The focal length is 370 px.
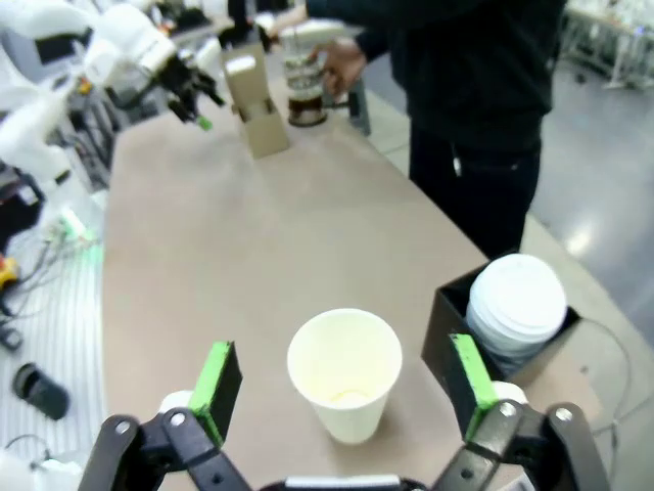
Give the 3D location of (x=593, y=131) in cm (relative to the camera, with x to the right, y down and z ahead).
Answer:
(223.6, -103.0, 245.2)

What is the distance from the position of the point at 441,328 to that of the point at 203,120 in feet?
2.07

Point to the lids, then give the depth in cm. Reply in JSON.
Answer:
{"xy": [520, 297], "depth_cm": 30.0}

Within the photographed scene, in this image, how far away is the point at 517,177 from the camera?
0.65 meters

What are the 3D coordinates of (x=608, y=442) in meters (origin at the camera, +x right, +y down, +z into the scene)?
(1.038, 0.695, 0.961)

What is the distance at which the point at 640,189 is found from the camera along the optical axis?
191.3cm

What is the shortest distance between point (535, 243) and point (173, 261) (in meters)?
1.71

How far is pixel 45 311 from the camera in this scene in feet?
2.40

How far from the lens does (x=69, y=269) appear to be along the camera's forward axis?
2.700 feet

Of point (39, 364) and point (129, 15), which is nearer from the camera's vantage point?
point (129, 15)

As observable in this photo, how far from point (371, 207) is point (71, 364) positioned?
68.8 centimetres

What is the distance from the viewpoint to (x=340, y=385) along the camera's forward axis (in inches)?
16.14

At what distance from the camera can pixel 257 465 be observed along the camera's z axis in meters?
0.37

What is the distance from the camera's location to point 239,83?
750 mm

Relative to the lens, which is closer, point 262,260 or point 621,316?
point 262,260

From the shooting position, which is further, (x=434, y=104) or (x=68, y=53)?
(x=68, y=53)

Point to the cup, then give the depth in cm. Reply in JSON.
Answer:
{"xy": [347, 414], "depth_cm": 26.2}

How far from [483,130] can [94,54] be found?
75.6 centimetres

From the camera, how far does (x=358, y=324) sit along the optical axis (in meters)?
0.32
